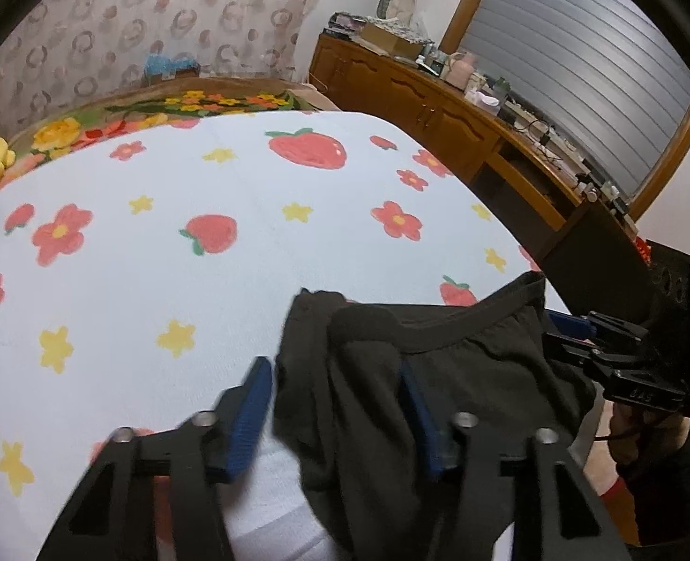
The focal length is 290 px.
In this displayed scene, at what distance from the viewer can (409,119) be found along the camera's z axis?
122.3cm

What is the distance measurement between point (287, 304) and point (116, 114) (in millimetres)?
1033

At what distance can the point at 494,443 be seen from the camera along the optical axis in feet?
0.206

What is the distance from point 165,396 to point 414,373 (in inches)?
4.01

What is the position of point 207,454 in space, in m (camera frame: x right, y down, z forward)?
(-0.037, 0.047, 0.063)

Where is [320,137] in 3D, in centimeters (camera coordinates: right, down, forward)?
(-2.3, -14.3, 26.4)

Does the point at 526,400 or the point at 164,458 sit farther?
the point at 526,400

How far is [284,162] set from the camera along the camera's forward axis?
220mm

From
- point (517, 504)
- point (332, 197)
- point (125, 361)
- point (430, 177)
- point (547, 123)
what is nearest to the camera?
point (517, 504)

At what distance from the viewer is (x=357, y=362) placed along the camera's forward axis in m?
0.108

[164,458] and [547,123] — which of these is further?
[547,123]

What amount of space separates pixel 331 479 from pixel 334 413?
2.7 centimetres

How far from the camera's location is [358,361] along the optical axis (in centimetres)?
10.9

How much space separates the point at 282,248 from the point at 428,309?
0.302ft

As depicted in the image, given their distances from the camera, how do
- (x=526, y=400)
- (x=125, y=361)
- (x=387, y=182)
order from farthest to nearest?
1. (x=387, y=182)
2. (x=526, y=400)
3. (x=125, y=361)

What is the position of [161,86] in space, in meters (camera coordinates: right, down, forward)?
(-0.693, -0.768, 0.766)

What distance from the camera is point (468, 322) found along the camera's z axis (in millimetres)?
155

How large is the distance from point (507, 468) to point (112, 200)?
24.3 centimetres

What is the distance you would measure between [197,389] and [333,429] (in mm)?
59

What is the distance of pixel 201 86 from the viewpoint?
827mm

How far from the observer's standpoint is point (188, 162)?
0.186 meters

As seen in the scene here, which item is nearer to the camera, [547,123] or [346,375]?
[346,375]

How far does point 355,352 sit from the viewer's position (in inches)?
4.38
